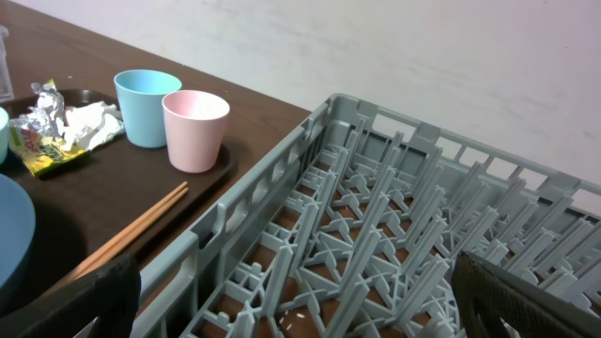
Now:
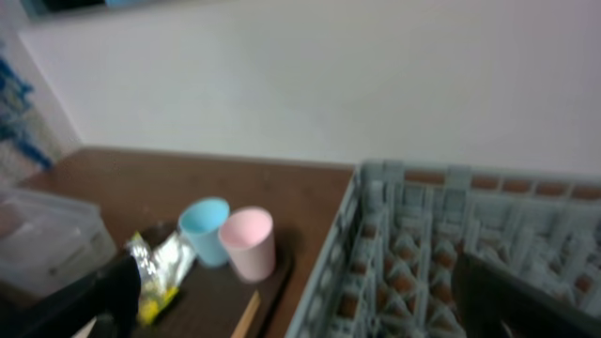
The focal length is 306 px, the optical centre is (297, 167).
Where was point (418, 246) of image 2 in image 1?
[370, 188]
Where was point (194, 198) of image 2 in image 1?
hidden
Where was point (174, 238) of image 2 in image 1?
[99, 104]
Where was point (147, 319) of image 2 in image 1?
[34, 170]
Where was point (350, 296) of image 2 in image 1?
[292, 209]
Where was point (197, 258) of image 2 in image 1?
[123, 133]
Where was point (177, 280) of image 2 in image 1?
[88, 145]
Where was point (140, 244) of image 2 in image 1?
[52, 93]
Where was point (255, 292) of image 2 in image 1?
[184, 182]
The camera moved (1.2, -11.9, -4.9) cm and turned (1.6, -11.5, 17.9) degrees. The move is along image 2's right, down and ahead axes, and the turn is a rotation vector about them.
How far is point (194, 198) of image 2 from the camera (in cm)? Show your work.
Match in image 1: hidden, so can't triangulate
Estimated depth ~ 65.4 cm
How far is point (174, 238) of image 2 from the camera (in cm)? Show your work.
Match in image 1: (99, 104)
Lens distortion: small
Without the rotation = (99, 104) rotated by (-1.6, 11.5, -17.9) degrees = (170, 167)
Shift in y = 167 - 238 = -71 px
Pixels from centre = 167 - 167 = 0 px
Depth = (focal length * move down - pixels from centre * move ahead) / shift = (306 * (-11.9) - 0 * (-4.9)) / (-71) = (-3641.4 - 0) / (-71) = -3641.4 / (-71) = 51.3 cm
